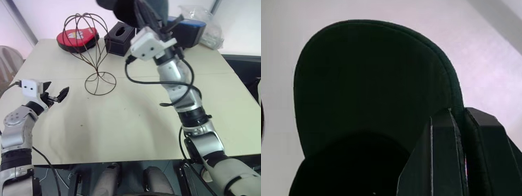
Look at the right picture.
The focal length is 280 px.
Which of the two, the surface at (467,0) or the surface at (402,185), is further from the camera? I'd go with the surface at (467,0).
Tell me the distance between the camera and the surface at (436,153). Looks like 7.0 centimetres.
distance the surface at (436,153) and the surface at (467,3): Looks like 79.5 centimetres.
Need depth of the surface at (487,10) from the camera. About 77.1 centimetres.
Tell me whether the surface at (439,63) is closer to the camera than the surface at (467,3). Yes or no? yes
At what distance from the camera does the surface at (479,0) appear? Depth: 78.5 centimetres.
